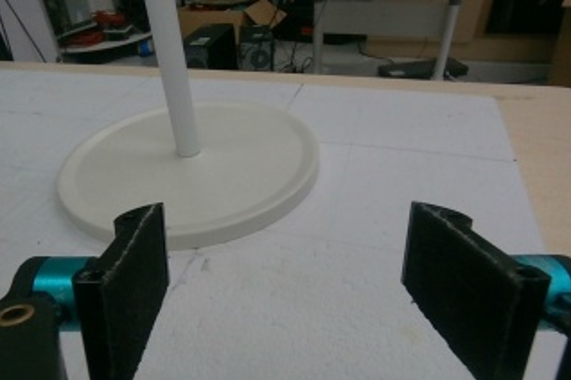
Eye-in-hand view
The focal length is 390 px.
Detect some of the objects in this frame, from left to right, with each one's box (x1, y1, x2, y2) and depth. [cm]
1. white round stand: [57, 102, 318, 249], 29.6 cm
2. black computer speaker: [183, 23, 237, 70], 167.0 cm
3. black computer speaker: [239, 25, 275, 72], 172.0 cm

